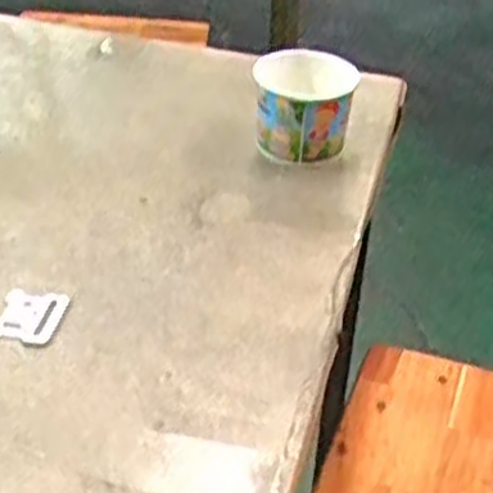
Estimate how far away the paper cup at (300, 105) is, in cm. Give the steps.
Endpoints: (306, 49), (306, 163)
Physical size ≈ 10.2 cm
Size in the image = 163 - 49 = 114 px
Focal length ≈ 940 px
Distance = focal length · physical size / size in the image = 940 · 10.2 / 114 = 84.1 cm
